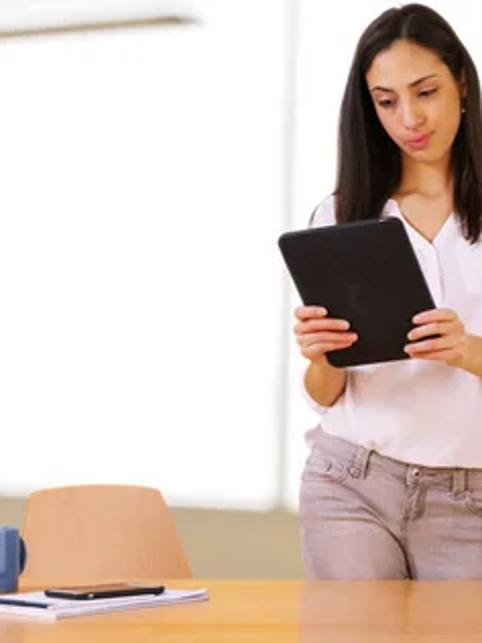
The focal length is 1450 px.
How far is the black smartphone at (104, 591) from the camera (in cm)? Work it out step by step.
Edge pixels: (44, 595), (165, 588)
Physical span across the view ≈ 17.4 cm
Span in pixels = √((165 - 44)² + (595 - 588)²) = 121 px
Depth = focal length × physical span / span in pixels = 1450 × 17.4 / 121 = 208.5 cm
